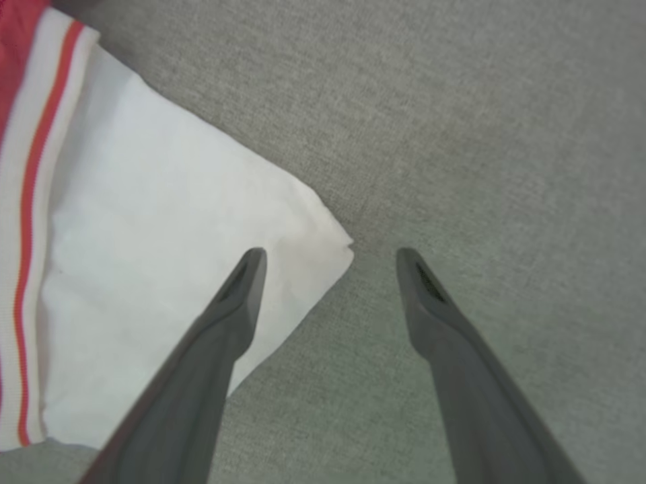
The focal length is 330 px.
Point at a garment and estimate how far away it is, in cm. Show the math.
Position in the image: (169, 199)
Edge pixels: (44, 423), (233, 140)
Span in pixels = √((233 - 44)² + (423 - 140)²) = 340 px
Physical span ≈ 13.6 cm
Distance = focal length · physical span / span in pixels = 330 · 13.6 / 340 = 13.2 cm
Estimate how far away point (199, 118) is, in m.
0.12
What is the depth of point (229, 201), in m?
0.13
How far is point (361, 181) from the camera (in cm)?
13.1
